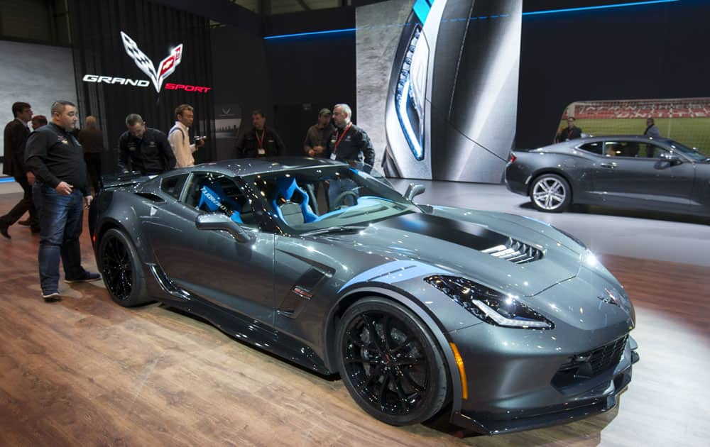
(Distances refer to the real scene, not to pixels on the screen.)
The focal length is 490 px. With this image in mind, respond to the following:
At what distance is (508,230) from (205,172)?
1.93 metres

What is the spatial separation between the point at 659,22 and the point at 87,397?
10.3 m

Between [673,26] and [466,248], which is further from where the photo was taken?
[673,26]

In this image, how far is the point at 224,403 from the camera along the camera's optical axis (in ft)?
7.75

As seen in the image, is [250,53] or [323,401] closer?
[323,401]

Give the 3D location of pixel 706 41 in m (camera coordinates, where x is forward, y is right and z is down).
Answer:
(8.45, 6.08, -3.15)

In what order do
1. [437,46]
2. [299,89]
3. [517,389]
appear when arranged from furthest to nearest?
[299,89]
[437,46]
[517,389]

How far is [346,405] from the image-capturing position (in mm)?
2312

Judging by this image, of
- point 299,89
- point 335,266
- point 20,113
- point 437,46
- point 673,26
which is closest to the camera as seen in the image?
point 335,266

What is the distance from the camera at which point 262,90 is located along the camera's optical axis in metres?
14.1

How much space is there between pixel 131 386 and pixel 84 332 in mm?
947

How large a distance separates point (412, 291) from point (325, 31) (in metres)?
11.9

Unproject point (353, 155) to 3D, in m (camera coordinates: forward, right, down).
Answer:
(5.66, -0.01, -0.79)

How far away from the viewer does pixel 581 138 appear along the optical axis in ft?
23.0

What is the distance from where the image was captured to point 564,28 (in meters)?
9.50

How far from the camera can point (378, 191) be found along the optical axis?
10.6ft

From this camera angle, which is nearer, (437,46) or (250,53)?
(437,46)

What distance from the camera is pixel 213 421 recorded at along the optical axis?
7.27ft

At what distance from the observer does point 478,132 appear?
10250 millimetres

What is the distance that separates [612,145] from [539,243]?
4.93 meters

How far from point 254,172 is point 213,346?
1.10 m

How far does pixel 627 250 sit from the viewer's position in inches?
198

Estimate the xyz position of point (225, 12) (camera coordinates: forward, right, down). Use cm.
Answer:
(1214, -323, -526)
